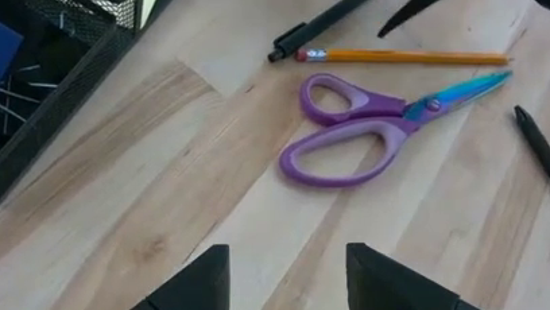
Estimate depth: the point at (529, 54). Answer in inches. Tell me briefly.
It's roughly 14.7 inches from the lens.

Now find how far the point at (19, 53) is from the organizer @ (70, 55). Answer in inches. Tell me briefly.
About 0.9 inches, straight-line.

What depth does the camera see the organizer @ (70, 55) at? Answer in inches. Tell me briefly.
The organizer @ (70, 55) sits about 8.3 inches away.

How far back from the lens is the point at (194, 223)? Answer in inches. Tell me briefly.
The camera is 9.0 inches from the point at (194, 223).

